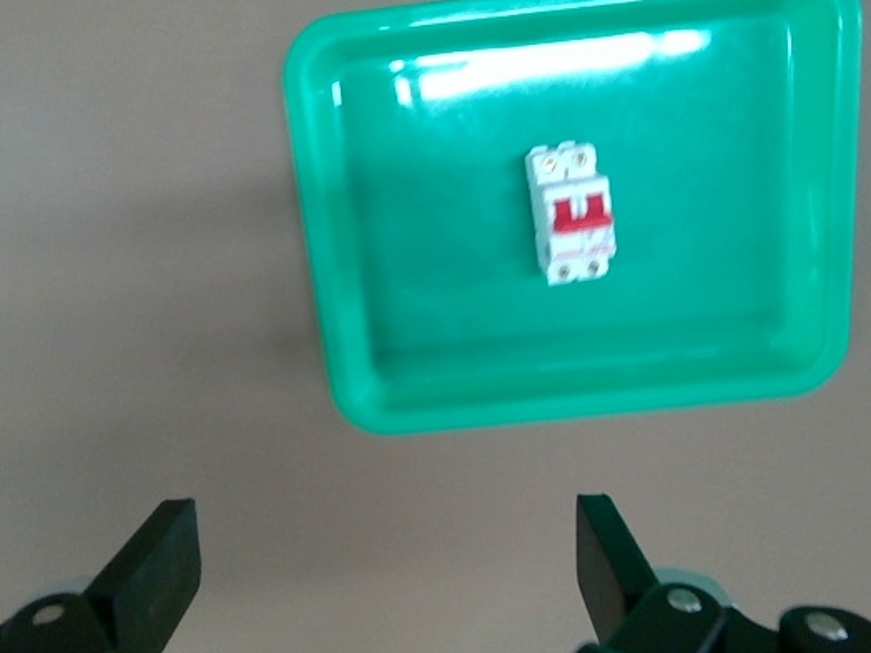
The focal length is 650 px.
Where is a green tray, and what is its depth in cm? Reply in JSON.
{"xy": [331, 289], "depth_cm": 40.6}
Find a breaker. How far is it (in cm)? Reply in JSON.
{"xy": [570, 213], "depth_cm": 35.2}
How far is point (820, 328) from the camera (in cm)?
41.0
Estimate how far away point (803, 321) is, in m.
0.419
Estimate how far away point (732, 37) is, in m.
0.391
